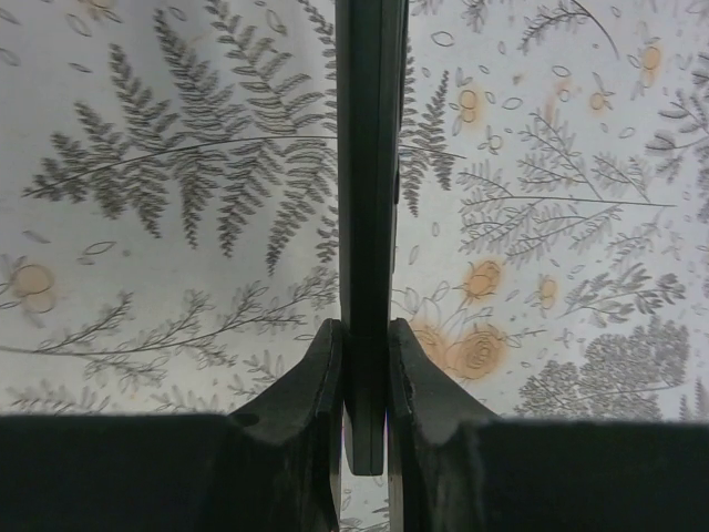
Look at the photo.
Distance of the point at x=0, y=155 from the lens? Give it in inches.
5.8 in
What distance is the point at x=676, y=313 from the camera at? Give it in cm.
30.2 cm
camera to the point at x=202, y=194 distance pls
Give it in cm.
17.2 cm
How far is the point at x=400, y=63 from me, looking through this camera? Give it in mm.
84 mm
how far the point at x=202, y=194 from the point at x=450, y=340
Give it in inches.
5.2 in
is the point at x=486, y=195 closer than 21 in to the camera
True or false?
true
